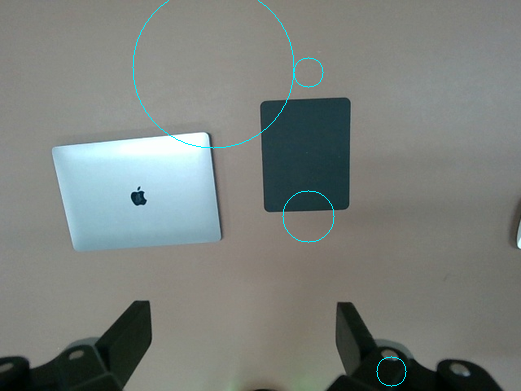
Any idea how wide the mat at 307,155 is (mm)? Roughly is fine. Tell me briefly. 163 millimetres or so.
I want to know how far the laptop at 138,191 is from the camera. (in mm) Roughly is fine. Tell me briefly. Roughly 611 millimetres.
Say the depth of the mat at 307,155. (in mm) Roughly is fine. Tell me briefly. Roughly 593 millimetres from the viewpoint.
